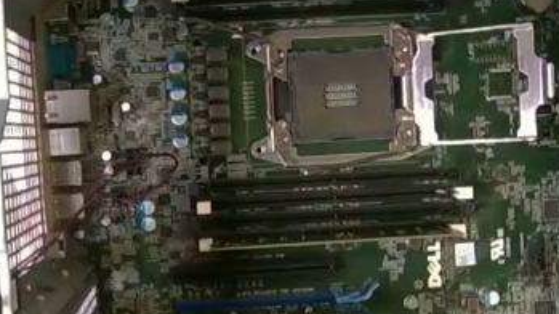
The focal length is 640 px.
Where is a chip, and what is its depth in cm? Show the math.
Location: (343, 92)
Opposite edges: (291, 98), (393, 93)
Size in the image = sqrt((393 - 291)^2 + (98 - 93)^2) = 102 px
Physical size: about 5.8 cm
Distance = focal length * physical size / size in the image = 640 * 5.8 / 102 = 36.4 cm
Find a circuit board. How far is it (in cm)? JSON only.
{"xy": [457, 268], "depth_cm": 36.2}
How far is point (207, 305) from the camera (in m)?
0.361
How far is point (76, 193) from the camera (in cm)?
34.6
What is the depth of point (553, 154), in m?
0.361
